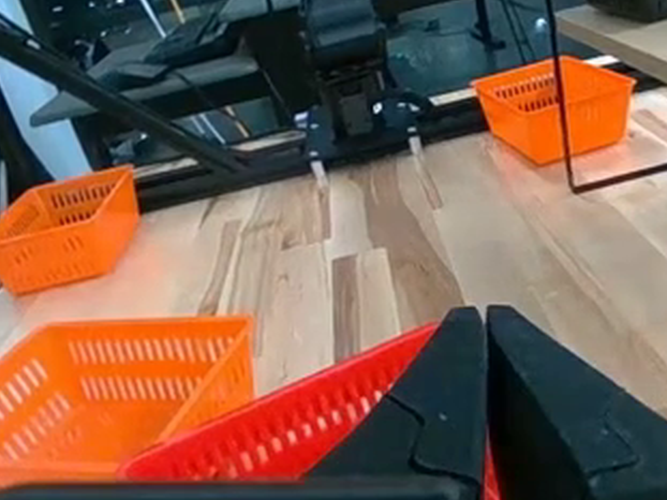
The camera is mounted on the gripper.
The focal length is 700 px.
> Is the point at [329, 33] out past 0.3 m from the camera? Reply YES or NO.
YES.
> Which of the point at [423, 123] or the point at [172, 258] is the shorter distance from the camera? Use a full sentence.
Between the point at [423, 123] and the point at [172, 258], the lens is nearest to the point at [172, 258].
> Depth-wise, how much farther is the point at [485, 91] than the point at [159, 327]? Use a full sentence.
With the point at [159, 327] set to zero depth, the point at [485, 91] sits at 0.327 m.
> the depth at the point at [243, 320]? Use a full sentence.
Measured from the camera, the point at [243, 320] is 0.394 m away.
